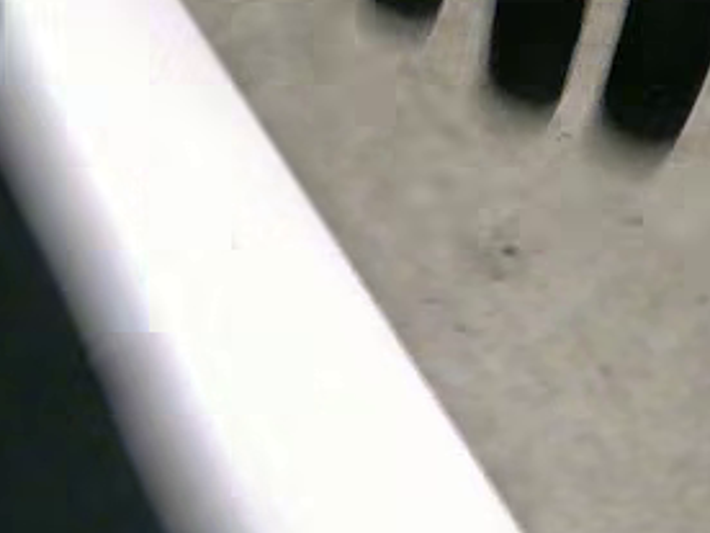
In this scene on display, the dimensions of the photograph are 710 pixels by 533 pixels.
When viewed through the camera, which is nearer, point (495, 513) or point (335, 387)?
point (335, 387)

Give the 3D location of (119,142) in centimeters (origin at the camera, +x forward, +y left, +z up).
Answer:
(39.9, 9.0, 4.7)

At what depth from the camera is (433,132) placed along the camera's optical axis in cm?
55.5

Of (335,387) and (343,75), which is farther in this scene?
(343,75)

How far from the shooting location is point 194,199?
0.43 metres

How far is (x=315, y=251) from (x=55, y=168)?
0.657ft

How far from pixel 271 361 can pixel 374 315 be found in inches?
6.25

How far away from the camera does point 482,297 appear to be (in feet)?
1.79

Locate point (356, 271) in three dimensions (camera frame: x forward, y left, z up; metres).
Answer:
(0.568, -0.001, -0.004)

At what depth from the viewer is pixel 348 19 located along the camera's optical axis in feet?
1.88

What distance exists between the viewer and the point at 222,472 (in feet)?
1.02

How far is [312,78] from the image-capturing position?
58.0cm

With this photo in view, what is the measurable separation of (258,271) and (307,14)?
199 mm

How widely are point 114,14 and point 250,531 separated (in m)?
0.28

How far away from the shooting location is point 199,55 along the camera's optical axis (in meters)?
0.57

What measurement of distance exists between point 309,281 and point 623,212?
165 millimetres

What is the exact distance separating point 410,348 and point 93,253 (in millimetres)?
260

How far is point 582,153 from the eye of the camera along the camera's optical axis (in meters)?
0.53

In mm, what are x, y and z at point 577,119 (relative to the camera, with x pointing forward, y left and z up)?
(529, -115, 75)

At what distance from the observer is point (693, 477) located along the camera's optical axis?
50.6cm
